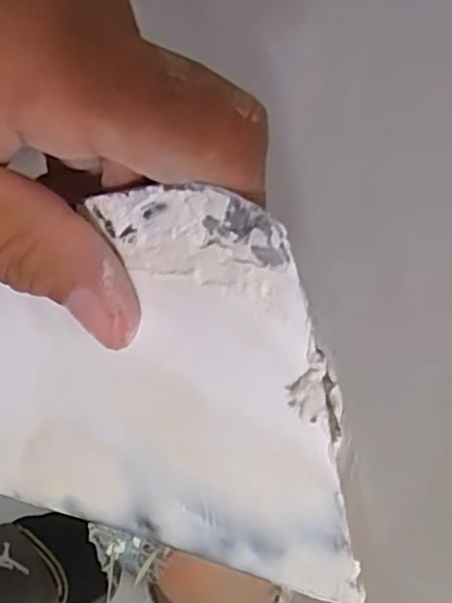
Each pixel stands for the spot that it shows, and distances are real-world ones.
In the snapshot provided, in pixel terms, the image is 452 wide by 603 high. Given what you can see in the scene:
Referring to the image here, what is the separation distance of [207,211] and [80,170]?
0.05 m

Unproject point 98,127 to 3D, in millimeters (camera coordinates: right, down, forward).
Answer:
(-24, -32, 122)

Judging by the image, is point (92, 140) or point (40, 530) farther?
point (40, 530)

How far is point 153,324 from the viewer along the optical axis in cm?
14.8

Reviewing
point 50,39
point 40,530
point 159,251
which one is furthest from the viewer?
point 40,530

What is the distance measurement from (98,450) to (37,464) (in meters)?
0.04

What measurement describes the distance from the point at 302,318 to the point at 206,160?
34mm

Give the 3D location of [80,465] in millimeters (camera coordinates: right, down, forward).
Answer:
(-44, 49, 185)

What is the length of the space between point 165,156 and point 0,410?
12.1 centimetres

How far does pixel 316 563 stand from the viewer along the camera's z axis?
14.3 centimetres

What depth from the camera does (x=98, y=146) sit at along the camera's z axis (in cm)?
12.6

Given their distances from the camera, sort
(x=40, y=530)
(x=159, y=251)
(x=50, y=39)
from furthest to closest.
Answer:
1. (x=40, y=530)
2. (x=159, y=251)
3. (x=50, y=39)

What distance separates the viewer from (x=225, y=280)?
13.0cm

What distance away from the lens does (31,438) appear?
0.20 meters

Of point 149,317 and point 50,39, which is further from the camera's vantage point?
point 149,317

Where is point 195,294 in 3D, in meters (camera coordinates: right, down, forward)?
(-0.007, -0.001, 0.137)

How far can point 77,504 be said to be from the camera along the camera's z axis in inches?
7.56

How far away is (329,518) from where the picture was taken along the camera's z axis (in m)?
0.14

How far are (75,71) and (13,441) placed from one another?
0.432ft

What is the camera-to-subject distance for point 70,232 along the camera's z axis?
13.8cm

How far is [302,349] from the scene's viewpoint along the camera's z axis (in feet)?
0.41

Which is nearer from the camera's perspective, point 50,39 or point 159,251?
point 50,39

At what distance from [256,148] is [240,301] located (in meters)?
0.03
